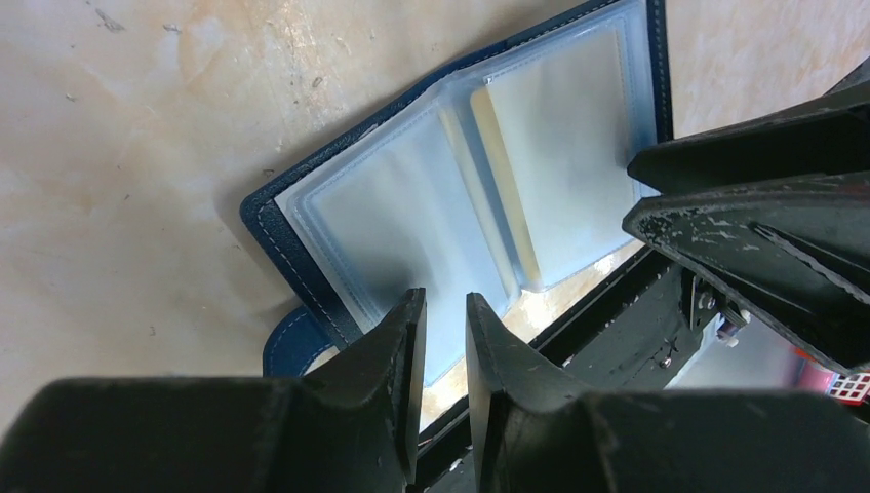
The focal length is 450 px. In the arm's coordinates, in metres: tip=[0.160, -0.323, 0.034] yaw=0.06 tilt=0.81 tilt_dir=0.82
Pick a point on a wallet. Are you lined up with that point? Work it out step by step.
Wallet: at (469, 195)
Where the gripper would land if lowered straight down: (424, 293)
Gap right in the picture ≈ 0.018 m
Gap up in the picture ≈ 0.033 m
Picture right, in the arm's axes = (cos(yaw), sin(yaw)) = (cos(0.06), sin(0.06)) = (0.998, 0.060)
Picture up, in the arm's axes = (-sin(yaw), cos(yaw)) = (-0.060, 0.998)
Move = gap right · picture right + gap up · picture up = 0.018 · (0.998, 0.060) + 0.033 · (-0.060, 0.998) = (0.016, 0.034) m
New position = tip + move = (0.160, -0.323) + (0.016, 0.034) = (0.176, -0.289) m
Length of the move = √(0.016² + 0.034²) = 0.038 m
Lined up (within 0.02 m)? 0.038 ≥ 0.02, so no
